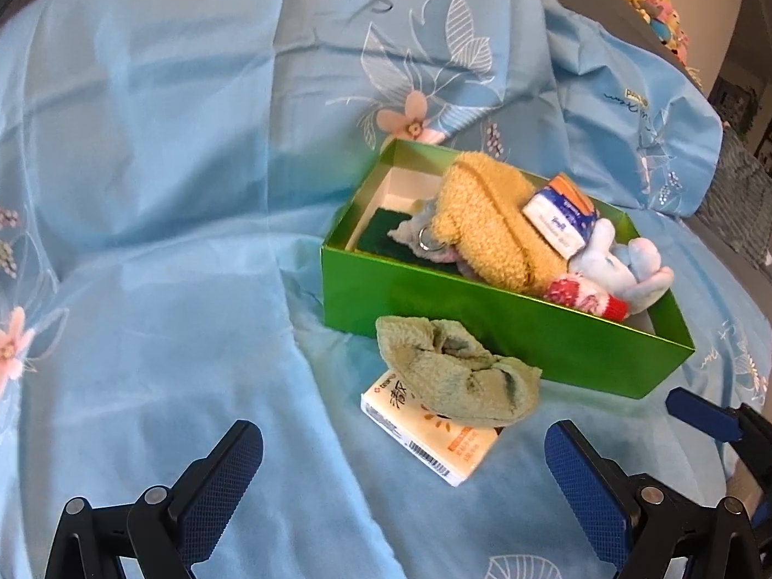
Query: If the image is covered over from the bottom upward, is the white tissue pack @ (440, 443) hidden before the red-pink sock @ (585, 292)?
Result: yes
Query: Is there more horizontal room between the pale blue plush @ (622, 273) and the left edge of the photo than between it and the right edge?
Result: yes
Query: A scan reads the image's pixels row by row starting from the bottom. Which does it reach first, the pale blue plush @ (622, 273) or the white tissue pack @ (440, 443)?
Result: the white tissue pack
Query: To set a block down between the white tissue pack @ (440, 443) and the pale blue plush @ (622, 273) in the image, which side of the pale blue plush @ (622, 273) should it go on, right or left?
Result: left
